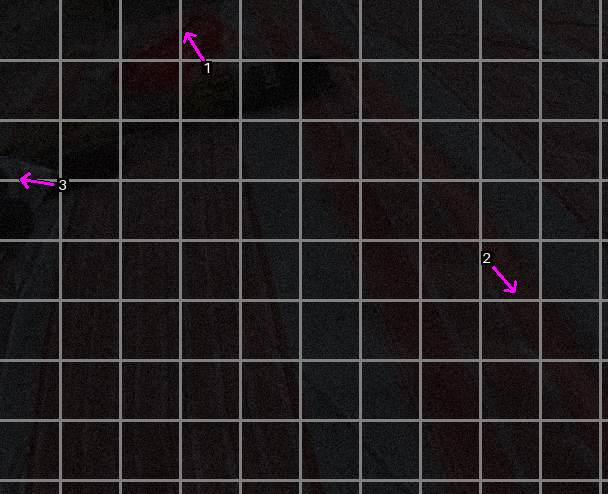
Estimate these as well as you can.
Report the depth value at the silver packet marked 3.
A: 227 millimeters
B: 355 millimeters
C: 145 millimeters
A
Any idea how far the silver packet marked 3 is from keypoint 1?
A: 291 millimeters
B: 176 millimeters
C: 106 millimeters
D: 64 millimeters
B
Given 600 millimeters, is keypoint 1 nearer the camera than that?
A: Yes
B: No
A
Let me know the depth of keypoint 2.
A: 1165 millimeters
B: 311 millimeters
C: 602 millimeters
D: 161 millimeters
D
